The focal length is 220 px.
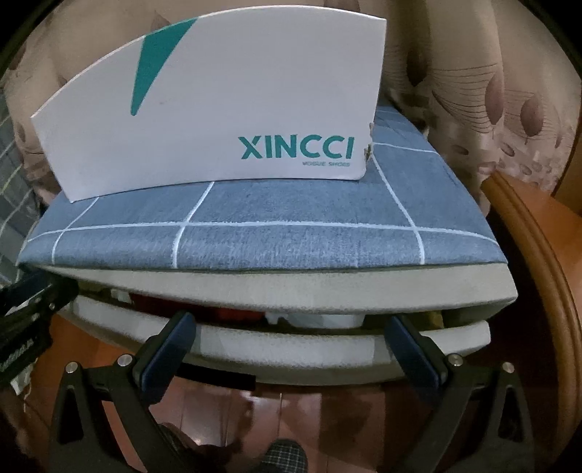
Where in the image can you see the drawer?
(291,346)

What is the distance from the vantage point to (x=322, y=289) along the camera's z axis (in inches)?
3.70

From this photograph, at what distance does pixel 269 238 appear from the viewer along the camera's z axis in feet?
0.34

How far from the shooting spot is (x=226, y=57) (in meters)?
0.08

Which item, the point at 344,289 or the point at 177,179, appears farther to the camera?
the point at 177,179

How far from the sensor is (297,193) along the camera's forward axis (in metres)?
0.13

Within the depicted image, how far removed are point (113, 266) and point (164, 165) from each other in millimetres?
70

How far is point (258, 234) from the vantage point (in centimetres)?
10.5

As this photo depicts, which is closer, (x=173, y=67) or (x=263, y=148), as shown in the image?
(x=173, y=67)

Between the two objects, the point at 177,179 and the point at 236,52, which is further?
the point at 177,179

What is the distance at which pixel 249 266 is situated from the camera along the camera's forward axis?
96 mm

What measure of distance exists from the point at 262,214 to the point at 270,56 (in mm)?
81

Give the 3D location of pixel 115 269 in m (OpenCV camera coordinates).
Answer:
(-0.097, 0.015, 0.097)

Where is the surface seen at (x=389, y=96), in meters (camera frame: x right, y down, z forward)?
(0.192, -0.280, 0.334)

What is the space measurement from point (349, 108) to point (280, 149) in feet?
0.15

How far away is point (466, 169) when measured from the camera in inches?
10.66

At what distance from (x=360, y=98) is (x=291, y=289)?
10.1 cm

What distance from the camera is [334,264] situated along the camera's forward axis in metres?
0.10
